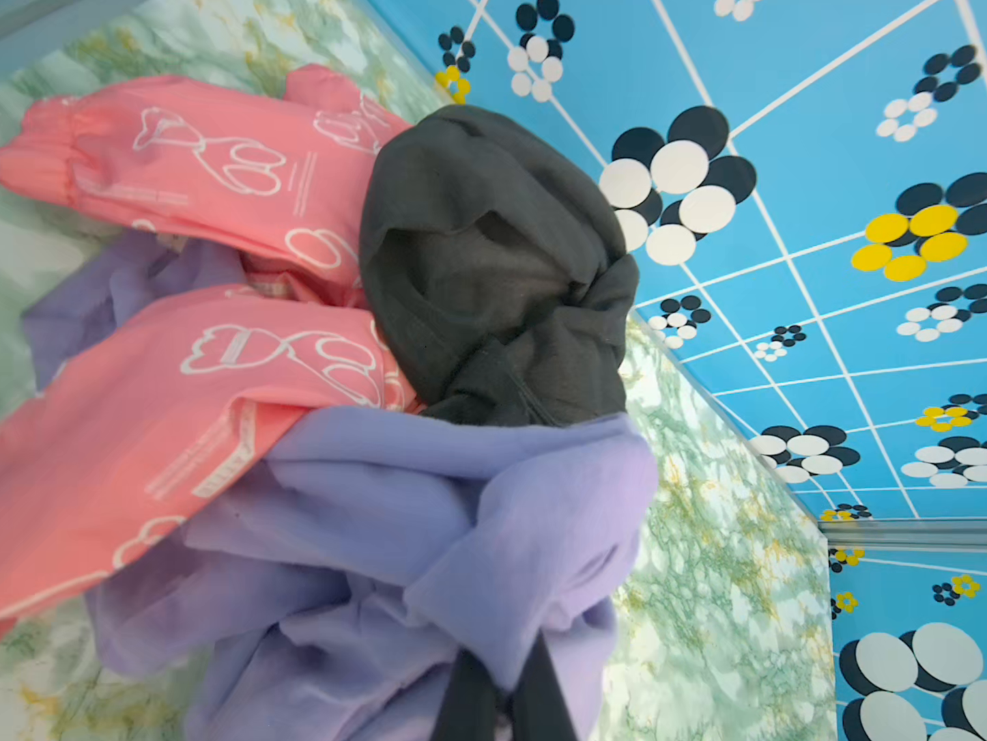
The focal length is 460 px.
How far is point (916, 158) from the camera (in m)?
0.405
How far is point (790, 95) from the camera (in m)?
0.400
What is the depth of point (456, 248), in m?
0.247
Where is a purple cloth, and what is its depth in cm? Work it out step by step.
Pixel: (137, 271)
Edges: (27, 340), (213, 242)
Apparent span = √((213 - 27)² + (340 - 242)²) = 210 px
True span ≈ 9.9 cm
Depth = focal length · true span / apparent span = 460 · 9.9 / 210 = 21.7 cm
